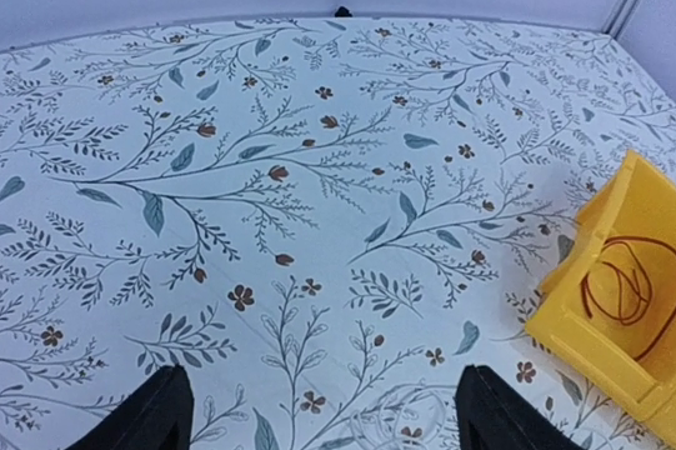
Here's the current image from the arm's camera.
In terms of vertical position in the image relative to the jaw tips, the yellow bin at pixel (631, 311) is further up.
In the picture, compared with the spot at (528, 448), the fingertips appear higher.
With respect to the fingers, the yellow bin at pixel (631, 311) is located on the right.
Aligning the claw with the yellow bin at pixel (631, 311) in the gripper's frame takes 10in to the right and 5in down.
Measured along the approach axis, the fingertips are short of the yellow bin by 6in.
